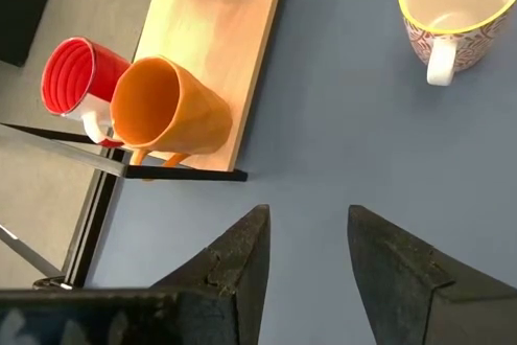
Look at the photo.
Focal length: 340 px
To shift the view from the orange mug near (156, 92) toward the yellow-rimmed cream mug near (455, 0), should the camera pan left or right?
[A] left
[B] right
-> B
From the camera's perspective, is 'to the left of the yellow-rimmed cream mug near (455, 0)' a wrong description of where the red mug near (84, 69) is?
[A] no
[B] yes
-> A
Starting from the centre of the picture, which direction leads away from the orange mug near (156, 92), left or right?
[A] right
[B] left
-> A
